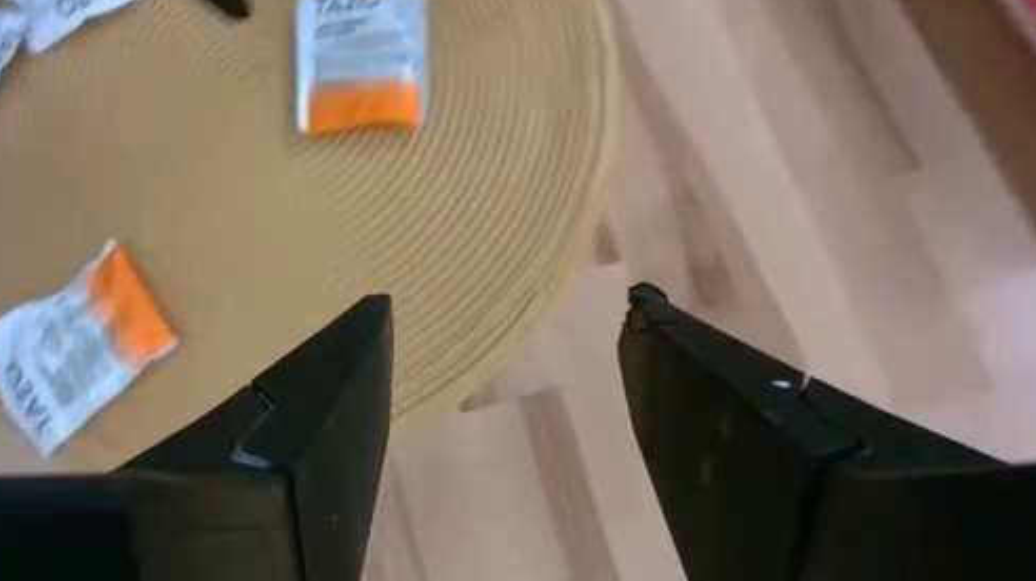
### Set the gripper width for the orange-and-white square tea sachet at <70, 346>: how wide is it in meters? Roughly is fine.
0.08 metres.

